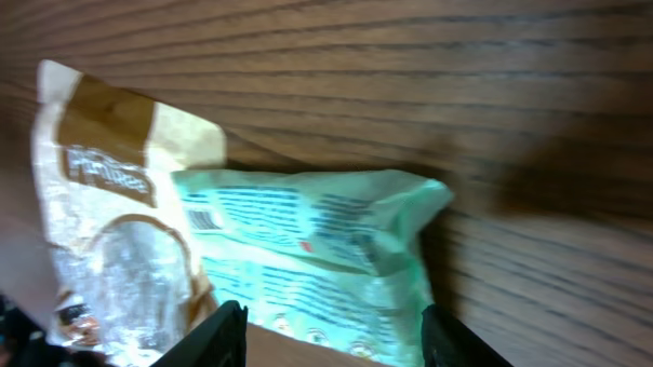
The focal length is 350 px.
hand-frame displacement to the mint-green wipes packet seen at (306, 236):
left: 1 cm, then up: 0 cm, then forward: 4 cm
